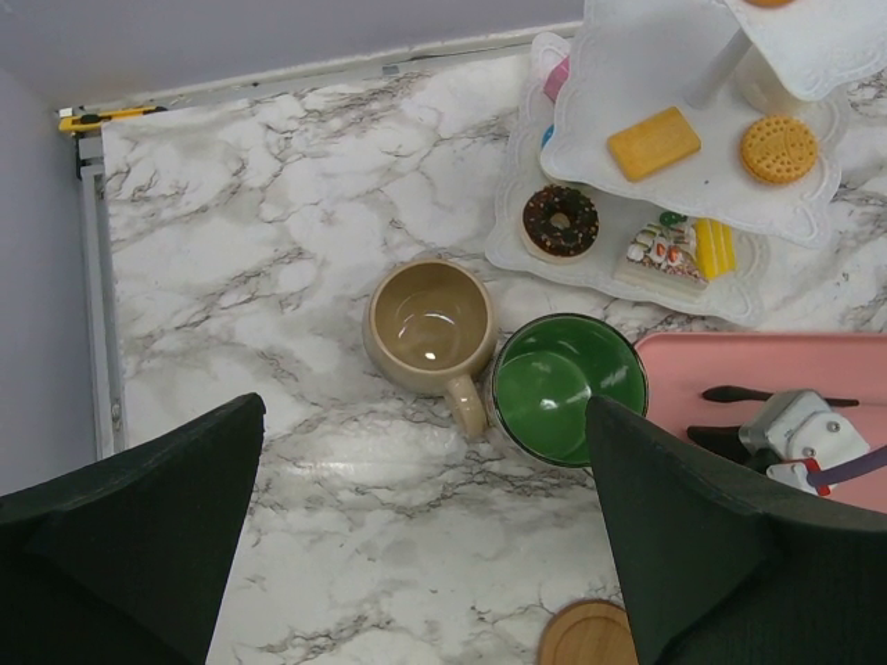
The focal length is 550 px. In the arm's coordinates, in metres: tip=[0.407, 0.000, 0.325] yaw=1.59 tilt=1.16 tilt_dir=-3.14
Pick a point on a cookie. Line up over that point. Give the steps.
Cookie: pixel (778, 148)
Where the gripper would land: (422, 466)
Error right in the image ≈ 0.235 m
Error up in the image ≈ 0.201 m
Image right, in the arm's axes = (cos(yaw), sin(yaw)) = (cos(1.59), sin(1.59)) = (-0.019, 1.000)
Image up, in the arm's axes = (-sin(yaw), cos(yaw)) = (-1.000, -0.019)
Move = error right × image right + error up × image up = 0.235 × (-0.019, 1.000) + 0.201 × (-1.000, -0.019) = (-0.205, 0.231) m
Target = tip + move = (0.407, 0.000) + (-0.205, 0.231) = (0.202, 0.231) m
Length of the move = √((-0.205)² + 0.231²) = 0.309 m
Lined up before moving (within 0.02 m)? 0.309 ≥ 0.02, so no
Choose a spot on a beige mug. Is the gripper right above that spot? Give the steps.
Beige mug: pixel (430, 322)
Where the gripper would land: (422, 466)
Error right in the image ≈ 0.004 m
Error up in the image ≈ 0.116 m
Image right, in the arm's axes = (cos(yaw), sin(yaw)) = (cos(1.59), sin(1.59)) = (-0.019, 1.000)
Image up, in the arm's axes = (-sin(yaw), cos(yaw)) = (-1.000, -0.019)
Move = error right × image right + error up × image up = 0.004 × (-0.019, 1.000) + 0.116 × (-1.000, -0.019) = (-0.116, 0.002) m
Target = tip + move = (0.407, 0.000) + (-0.116, 0.002) = (0.291, 0.002) m
Length of the move = √((-0.116)² + 0.002²) = 0.116 m
Lined up (within 0.02 m)? 0.116 ≥ 0.02, so no
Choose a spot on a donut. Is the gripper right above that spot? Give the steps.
Donut: pixel (561, 222)
Where the gripper would land: (422, 466)
Error right in the image ≈ 0.118 m
Error up in the image ≈ 0.207 m
Image right, in the arm's axes = (cos(yaw), sin(yaw)) = (cos(1.59), sin(1.59)) = (-0.019, 1.000)
Image up, in the arm's axes = (-sin(yaw), cos(yaw)) = (-1.000, -0.019)
Move = error right × image right + error up × image up = 0.118 × (-0.019, 1.000) + 0.207 × (-1.000, -0.019) = (-0.209, 0.114) m
Target = tip + move = (0.407, 0.000) + (-0.209, 0.114) = (0.198, 0.114) m
Length of the move = √((-0.209)² + 0.114²) = 0.238 m
Lined up (within 0.02 m)? 0.238 ≥ 0.02, so no
